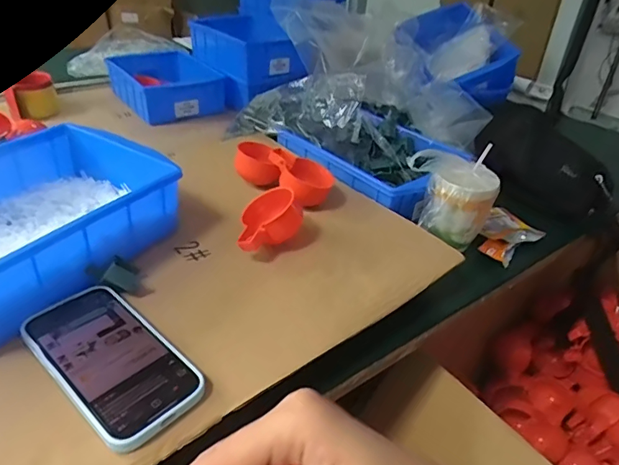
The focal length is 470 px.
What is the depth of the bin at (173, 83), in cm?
99.5
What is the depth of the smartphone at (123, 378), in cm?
35.9
